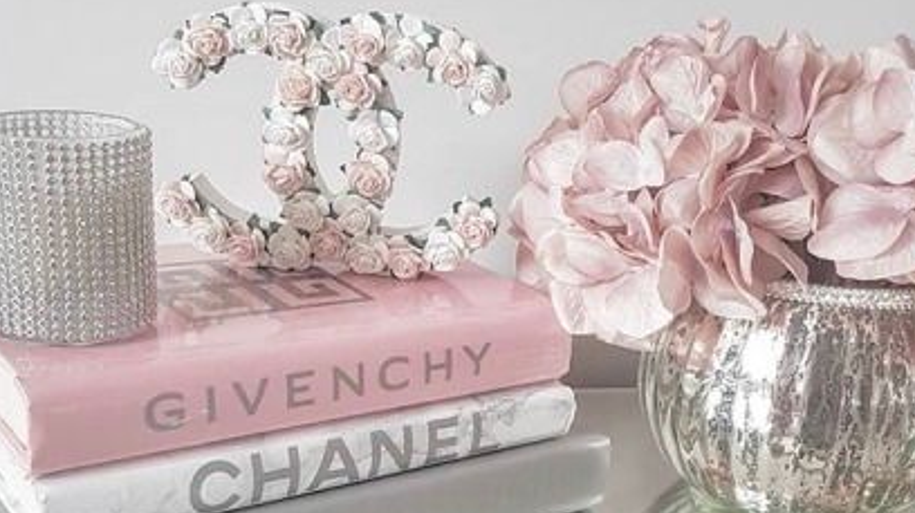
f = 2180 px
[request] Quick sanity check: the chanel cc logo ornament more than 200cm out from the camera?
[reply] no
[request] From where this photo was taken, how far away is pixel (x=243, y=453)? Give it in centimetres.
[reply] 84.8
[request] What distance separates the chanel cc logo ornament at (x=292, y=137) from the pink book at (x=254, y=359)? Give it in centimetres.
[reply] 12.8
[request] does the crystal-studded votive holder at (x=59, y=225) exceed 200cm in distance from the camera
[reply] no
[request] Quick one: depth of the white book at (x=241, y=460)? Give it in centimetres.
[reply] 84.7
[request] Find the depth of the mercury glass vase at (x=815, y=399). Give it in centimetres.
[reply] 88.3
